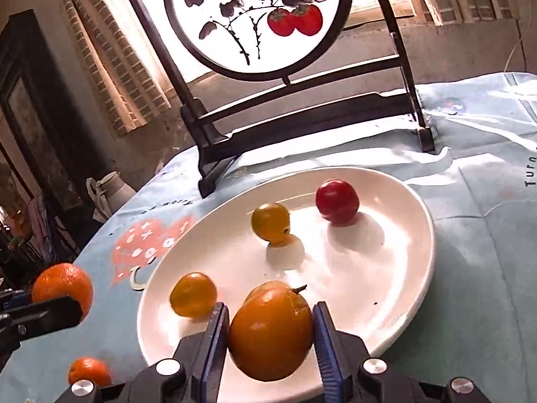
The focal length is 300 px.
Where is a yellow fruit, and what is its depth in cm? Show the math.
Position in the image: (269, 222)
Endpoints: (270, 203), (270, 243)
Size in pixels = 243 - 203 = 40 px
Actual size ≈ 3.6 cm
Depth = focal length * actual size / size in pixels = 300 * 3.6 / 40 = 27.0 cm
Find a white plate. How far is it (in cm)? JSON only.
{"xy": [371, 268], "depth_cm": 21.3}
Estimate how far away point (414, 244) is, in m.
0.195
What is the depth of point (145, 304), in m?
0.247
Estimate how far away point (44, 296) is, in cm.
14.2
